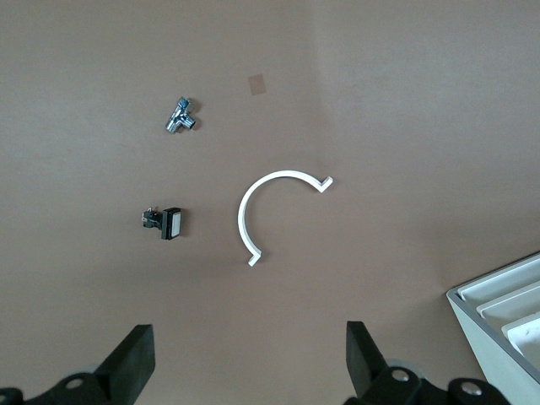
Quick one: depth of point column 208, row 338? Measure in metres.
0.602
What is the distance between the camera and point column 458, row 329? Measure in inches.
22.6
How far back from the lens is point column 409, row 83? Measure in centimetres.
50.5
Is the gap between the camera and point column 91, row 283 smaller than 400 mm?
nope
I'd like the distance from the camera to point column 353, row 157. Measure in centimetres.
53.0
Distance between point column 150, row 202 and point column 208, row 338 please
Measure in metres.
0.270
